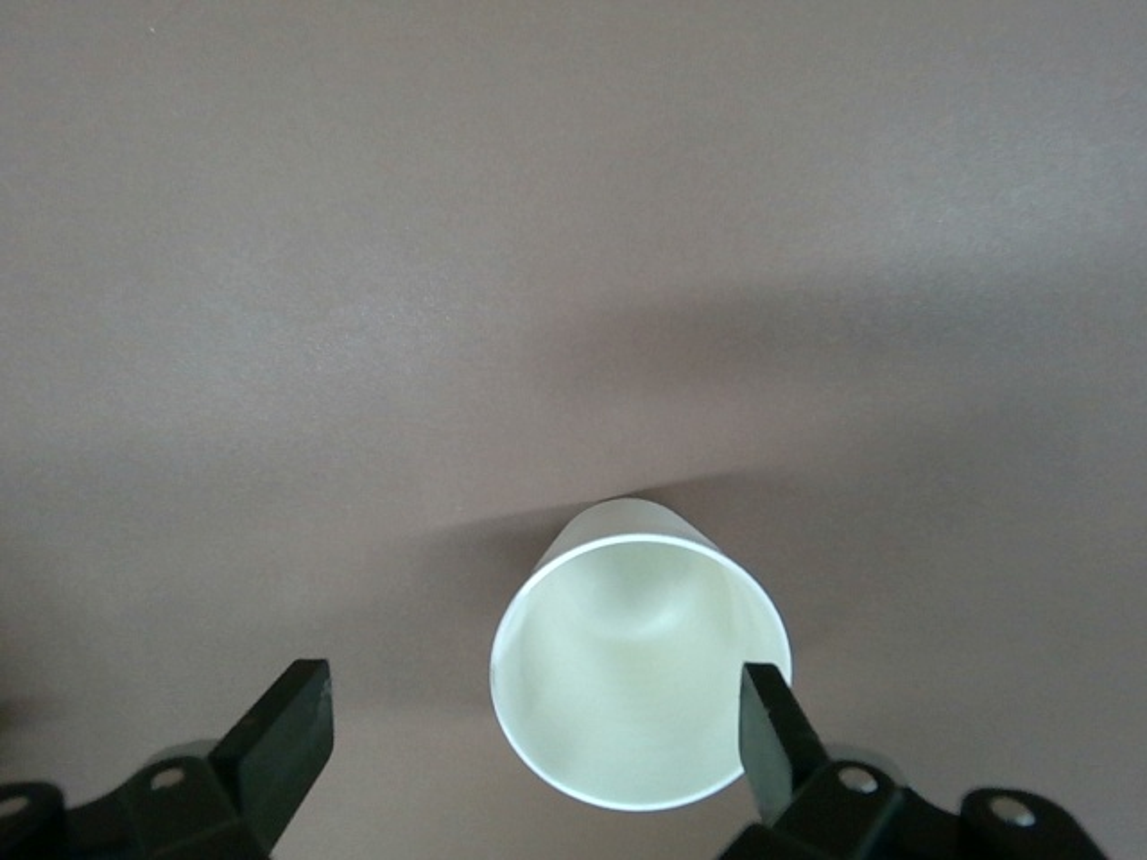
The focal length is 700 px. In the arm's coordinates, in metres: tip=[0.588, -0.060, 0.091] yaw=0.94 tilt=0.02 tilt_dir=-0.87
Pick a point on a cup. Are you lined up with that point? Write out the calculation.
Cup: pixel (622, 644)
Going straight down, the gripper lands at: (551, 588)
Error right in the image ≈ 0.025 m
Error up in the image ≈ -0.025 m
Image right, in the arm's axes = (cos(yaw), sin(yaw)) = (cos(0.94), sin(0.94)) = (0.590, 0.808)
Image up, in the arm's axes = (-sin(yaw), cos(yaw)) = (-0.808, 0.590)
Move = error right × image right + error up × image up = 0.025 × (0.590, 0.808) + (-0.025) × (-0.808, 0.590) = (0.035, 0.005) m
New position = tip + move = (0.588, -0.060) + (0.035, 0.005) = (0.623, -0.055) m
Length of the move = √(0.035² + 0.005²) = 0.035 m
Lined up (within 0.02 m)? 0.035 ≥ 0.02, so no
